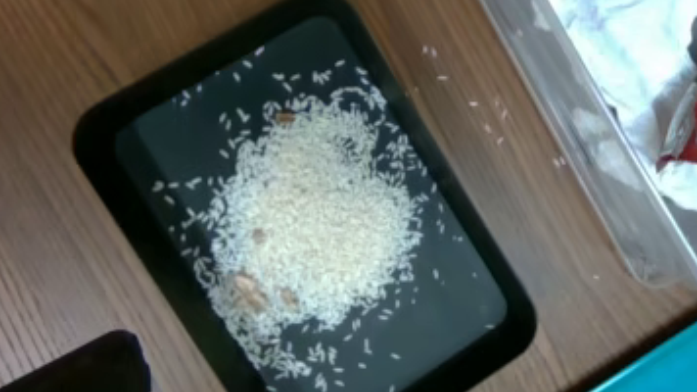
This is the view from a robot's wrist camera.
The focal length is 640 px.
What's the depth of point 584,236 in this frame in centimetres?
About 44.1 centimeters from the camera.

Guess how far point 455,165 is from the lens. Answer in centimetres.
Roughly 43.7 centimeters from the viewpoint.

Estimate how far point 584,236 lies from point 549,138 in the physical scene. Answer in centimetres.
Estimated: 7.5 centimeters.

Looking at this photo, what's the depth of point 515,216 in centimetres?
The camera is 44.0 centimeters from point 515,216.

